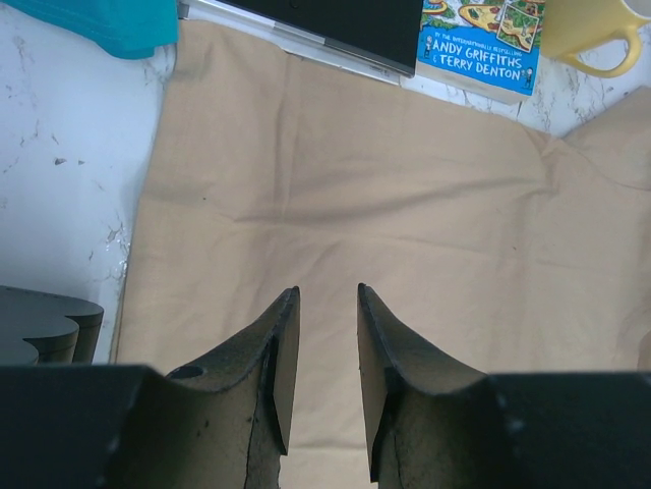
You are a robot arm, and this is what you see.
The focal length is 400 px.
**Question:** If a marble started at the teal cloth at column 127, row 28 and rolled straight toward the left edge of the photo, would it cross the photo's centre line?
**Answer:** No

**Question:** If this photo were printed on thin paper and viewed from the front, which side would the teal cloth at column 127, row 28 be on, left or right?
**Answer:** Left

